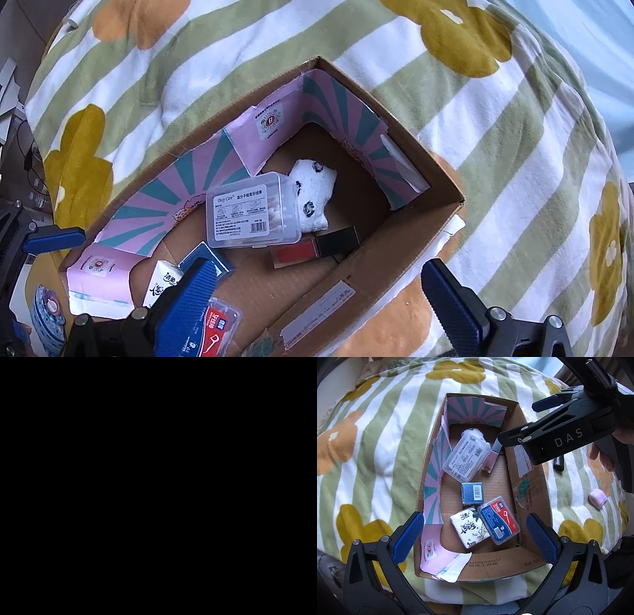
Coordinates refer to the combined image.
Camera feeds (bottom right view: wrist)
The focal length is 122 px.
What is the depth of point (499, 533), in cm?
19.1
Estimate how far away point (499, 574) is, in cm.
11.0
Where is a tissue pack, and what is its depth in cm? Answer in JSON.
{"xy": [468, 526], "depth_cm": 19.3}
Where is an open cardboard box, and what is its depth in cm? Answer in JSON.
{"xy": [532, 496], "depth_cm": 18.2}
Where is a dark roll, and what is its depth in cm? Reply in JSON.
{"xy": [559, 462], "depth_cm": 29.6}
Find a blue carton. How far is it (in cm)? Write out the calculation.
Position in the image: (473, 493)
Edges: (472, 482), (473, 505)
Apparent span = √((473 - 472)² + (505 - 482)²) = 23 px
Actual span ≈ 4.0 cm
Depth = focal length · actual span / apparent span = 122 · 4.0 / 23 = 21.2 cm
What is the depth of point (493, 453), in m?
0.260
